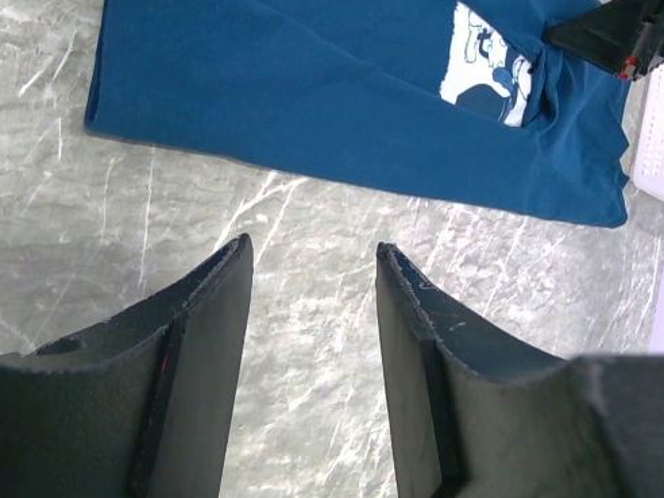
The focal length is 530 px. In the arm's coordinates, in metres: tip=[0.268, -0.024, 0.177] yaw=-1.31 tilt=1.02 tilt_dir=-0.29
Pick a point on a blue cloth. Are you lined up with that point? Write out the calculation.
Blue cloth: pixel (292, 4)
Spot straight below the gripper: (119, 204)
Offset right in the image ≈ 0.106 m
Offset up in the image ≈ 0.121 m
Image right, in the arm's axes = (cos(yaw), sin(yaw)) = (cos(-1.31), sin(-1.31)) = (0.258, -0.966)
Image up, in the arm's axes = (-sin(yaw), cos(yaw)) = (0.966, 0.258)
Move = offset right × image right + offset up × image up = 0.106 × (0.258, -0.966) + 0.121 × (0.966, 0.258) = (0.144, -0.071) m
Goal = tip + move = (0.268, -0.024) + (0.144, -0.071) = (0.412, -0.095) m
Length of the move = √(0.144² + (-0.071)²) = 0.161 m
Lined up (within 0.02 m)? 0.161 ≥ 0.02, so no
